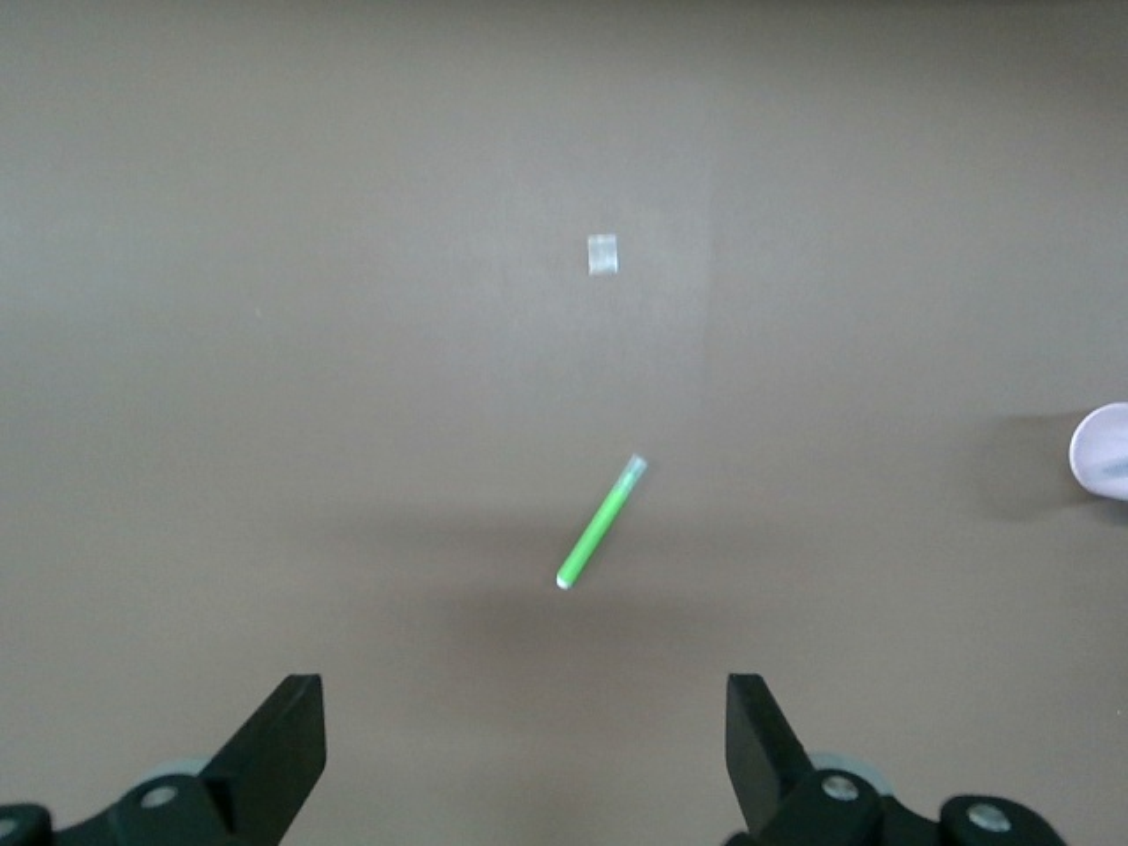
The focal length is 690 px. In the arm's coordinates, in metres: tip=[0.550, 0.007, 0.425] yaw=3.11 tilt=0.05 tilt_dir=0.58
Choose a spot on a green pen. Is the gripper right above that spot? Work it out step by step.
Green pen: pixel (598, 526)
Going straight down, the gripper lands at: (577, 444)
Error right in the picture ≈ 0.017 m
Error up in the picture ≈ -0.070 m
Picture right, in the arm's axes = (cos(yaw), sin(yaw)) = (cos(3.11), sin(3.11)) = (-1.000, 0.032)
Picture up, in the arm's axes = (-sin(yaw), cos(yaw)) = (-0.032, -1.000)
Move = error right * picture right + error up * picture up = 0.017 * (-1.000, 0.032) + (-0.070) * (-0.032, -1.000) = (-0.015, 0.071) m
New position = tip + move = (0.550, 0.007) + (-0.015, 0.071) = (0.535, 0.078) m
Distance to move = sqrt((-0.015)^2 + 0.071^2) = 0.073 m
Lined up (within 0.02 m)? 0.073 >= 0.02, so no
